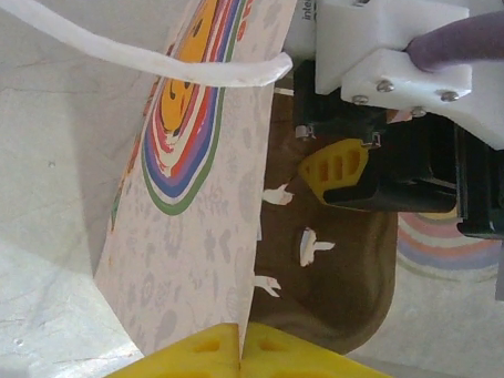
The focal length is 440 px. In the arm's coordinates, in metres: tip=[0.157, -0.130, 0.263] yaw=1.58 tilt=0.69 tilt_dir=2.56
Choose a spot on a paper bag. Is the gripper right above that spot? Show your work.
Paper bag: pixel (185, 225)
Spot straight below the gripper: (190, 319)
Offset right in the image ~ 0.001 m
Offset up in the image ~ 0.026 m
Image right, in the arm's axes = (cos(yaw), sin(yaw)) = (cos(1.58), sin(1.58)) = (-0.009, 1.000)
Image up, in the arm's axes = (-sin(yaw), cos(yaw)) = (-1.000, -0.009)
Move = offset right * image right + offset up * image up = 0.001 * (-0.009, 1.000) + 0.026 * (-1.000, -0.009) = (-0.026, 0.001) m
Target = tip + move = (0.157, -0.130) + (-0.026, 0.001) = (0.131, -0.129) m
Length of the move = sqrt((-0.026)**2 + 0.001**2) = 0.026 m
Lined up (within 0.02 m)? 0.026 >= 0.02, so no
